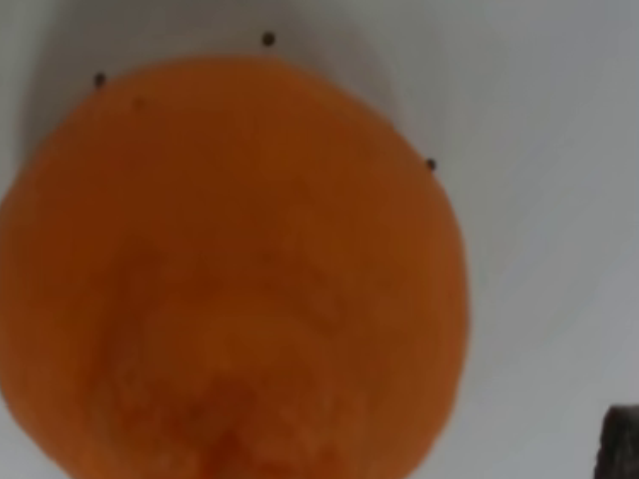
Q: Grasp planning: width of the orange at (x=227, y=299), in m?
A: 0.079
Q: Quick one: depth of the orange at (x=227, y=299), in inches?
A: 5.7
